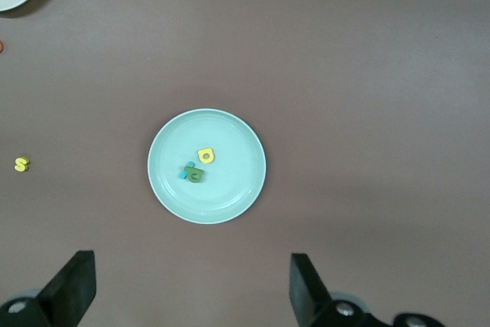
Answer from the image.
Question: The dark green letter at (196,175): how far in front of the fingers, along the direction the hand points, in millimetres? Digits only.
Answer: 409

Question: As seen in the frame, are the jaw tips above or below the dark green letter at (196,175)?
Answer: Below

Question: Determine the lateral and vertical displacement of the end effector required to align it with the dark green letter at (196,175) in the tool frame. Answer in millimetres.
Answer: left: 22 and down: 50

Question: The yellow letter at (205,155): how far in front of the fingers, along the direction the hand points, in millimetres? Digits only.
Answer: 410

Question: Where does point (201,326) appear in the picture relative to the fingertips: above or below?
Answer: Below

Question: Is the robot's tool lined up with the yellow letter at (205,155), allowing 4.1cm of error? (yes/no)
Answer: Yes

